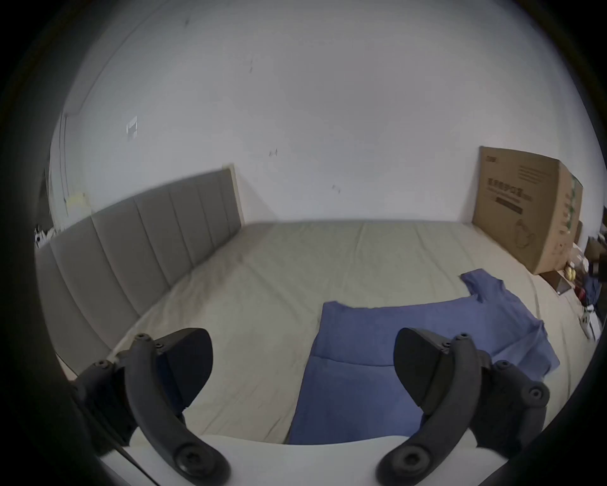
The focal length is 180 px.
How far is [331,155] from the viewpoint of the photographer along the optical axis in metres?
0.854

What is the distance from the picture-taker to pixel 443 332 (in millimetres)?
283

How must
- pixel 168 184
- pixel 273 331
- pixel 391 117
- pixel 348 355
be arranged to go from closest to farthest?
pixel 348 355, pixel 273 331, pixel 168 184, pixel 391 117

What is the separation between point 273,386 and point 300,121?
1.042 metres

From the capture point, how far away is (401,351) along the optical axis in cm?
7.8

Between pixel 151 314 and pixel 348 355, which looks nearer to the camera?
pixel 348 355

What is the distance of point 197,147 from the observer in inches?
36.61

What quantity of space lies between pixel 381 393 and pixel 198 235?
805 mm

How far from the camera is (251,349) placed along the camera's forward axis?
322 mm

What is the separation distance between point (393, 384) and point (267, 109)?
1175 millimetres

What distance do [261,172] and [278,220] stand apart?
301 mm

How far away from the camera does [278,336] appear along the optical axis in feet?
1.155

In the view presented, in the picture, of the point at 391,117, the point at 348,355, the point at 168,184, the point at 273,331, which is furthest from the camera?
the point at 391,117

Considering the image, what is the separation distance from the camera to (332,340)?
0.328 meters

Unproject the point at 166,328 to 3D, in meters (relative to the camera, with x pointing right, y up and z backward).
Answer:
(-0.373, -0.232, -0.358)

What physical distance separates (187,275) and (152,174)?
1159mm

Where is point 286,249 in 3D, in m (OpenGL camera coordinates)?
(-0.069, -0.022, -0.714)

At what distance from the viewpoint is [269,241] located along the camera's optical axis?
2.620 feet

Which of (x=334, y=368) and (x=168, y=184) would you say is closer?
(x=334, y=368)

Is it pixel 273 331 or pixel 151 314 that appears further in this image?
pixel 151 314

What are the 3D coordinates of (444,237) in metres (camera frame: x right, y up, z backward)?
(0.653, 0.027, -0.664)

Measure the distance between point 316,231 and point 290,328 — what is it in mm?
553

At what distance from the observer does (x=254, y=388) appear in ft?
0.799
